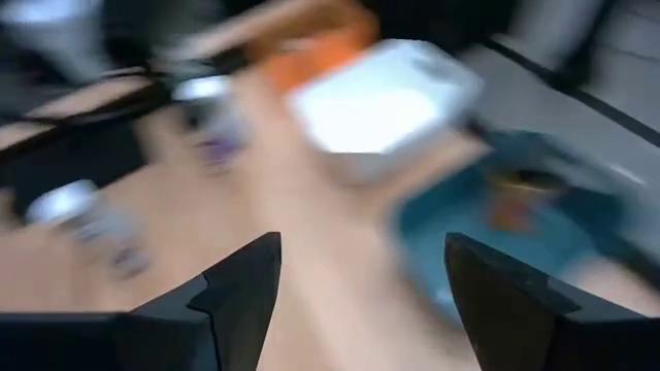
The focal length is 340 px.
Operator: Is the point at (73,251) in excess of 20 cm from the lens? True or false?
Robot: true
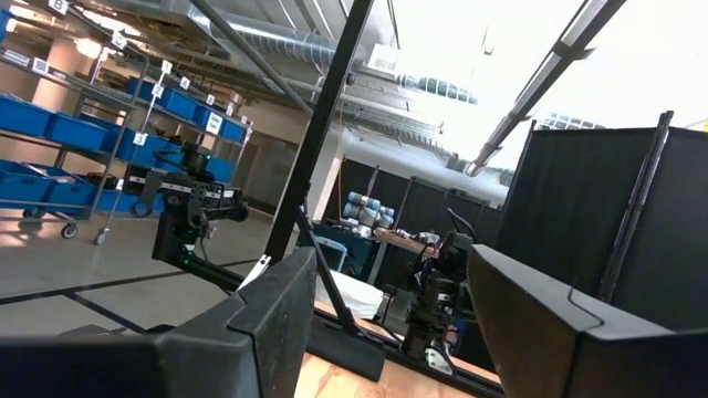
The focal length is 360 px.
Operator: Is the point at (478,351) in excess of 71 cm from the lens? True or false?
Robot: true
